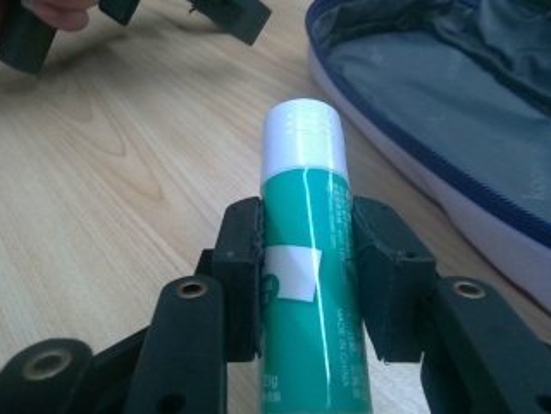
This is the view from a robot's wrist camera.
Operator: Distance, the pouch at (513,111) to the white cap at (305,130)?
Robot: 15.9 cm
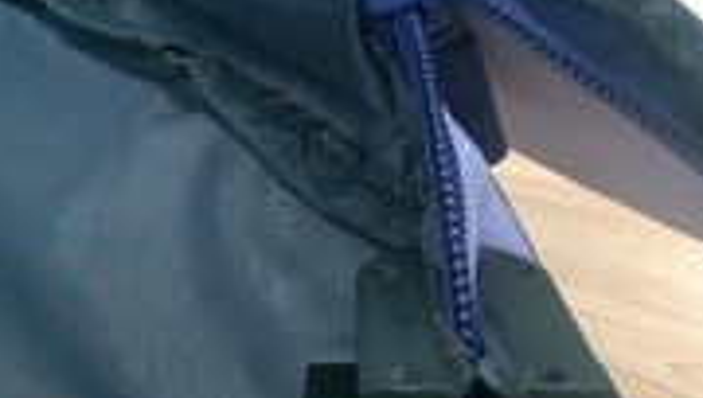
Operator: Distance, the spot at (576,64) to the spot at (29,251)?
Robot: 12.0 cm
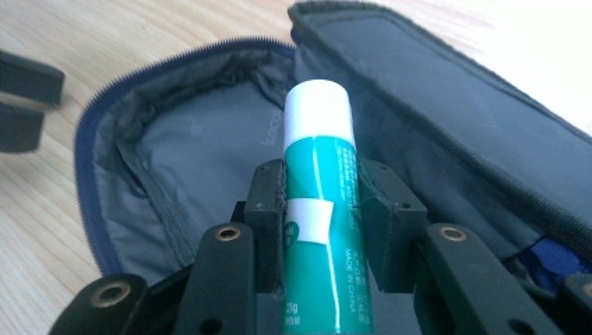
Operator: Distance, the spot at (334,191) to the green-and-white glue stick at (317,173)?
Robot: 0.7 cm
